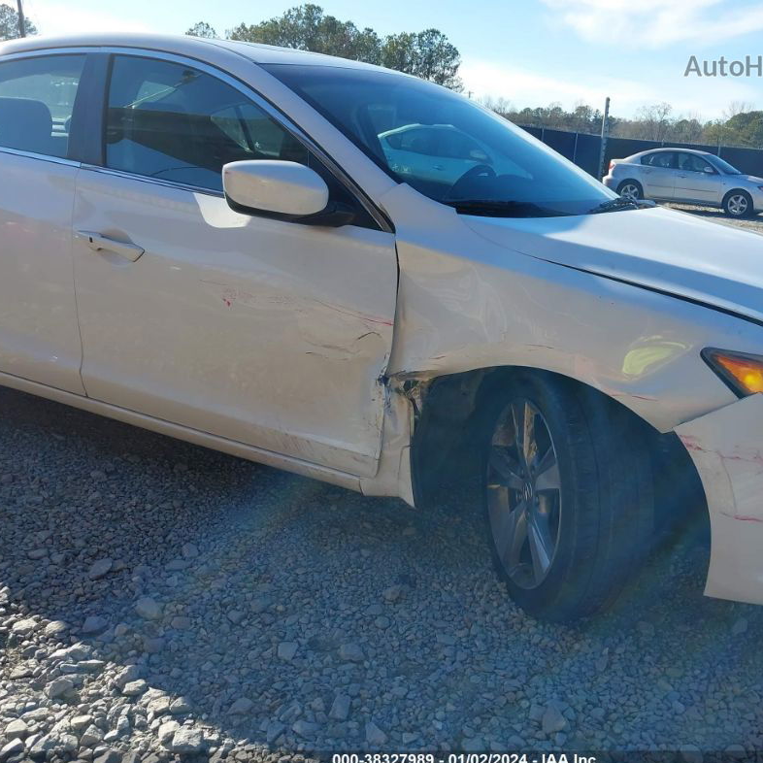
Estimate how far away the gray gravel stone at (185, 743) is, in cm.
207.0
